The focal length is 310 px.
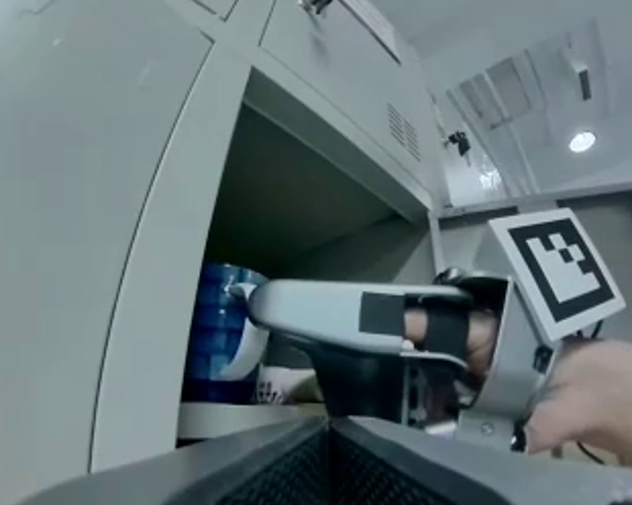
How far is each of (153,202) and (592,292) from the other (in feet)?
0.665

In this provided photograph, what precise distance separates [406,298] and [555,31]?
6.065ft

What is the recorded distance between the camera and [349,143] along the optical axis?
0.850 feet

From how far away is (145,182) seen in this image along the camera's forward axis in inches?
4.74

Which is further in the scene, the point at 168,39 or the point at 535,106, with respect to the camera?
the point at 535,106

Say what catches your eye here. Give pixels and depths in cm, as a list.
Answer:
- mug (225,324): 18.8 cm

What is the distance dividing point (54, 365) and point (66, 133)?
0.083m

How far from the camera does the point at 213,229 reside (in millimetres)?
448

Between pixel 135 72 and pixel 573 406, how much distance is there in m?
0.271

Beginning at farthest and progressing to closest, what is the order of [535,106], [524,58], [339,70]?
[535,106]
[524,58]
[339,70]

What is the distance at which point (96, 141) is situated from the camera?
0.348 feet

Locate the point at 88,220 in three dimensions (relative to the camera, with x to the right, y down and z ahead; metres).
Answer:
(-0.082, -0.012, 0.098)

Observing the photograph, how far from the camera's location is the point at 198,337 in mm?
186

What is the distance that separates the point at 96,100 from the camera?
10.8cm

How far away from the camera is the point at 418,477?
0.205 feet

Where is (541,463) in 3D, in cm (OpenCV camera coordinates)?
(5.8, 5.4, 5.7)

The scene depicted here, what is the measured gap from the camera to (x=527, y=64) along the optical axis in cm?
338.6

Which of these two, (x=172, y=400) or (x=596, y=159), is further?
(x=596, y=159)
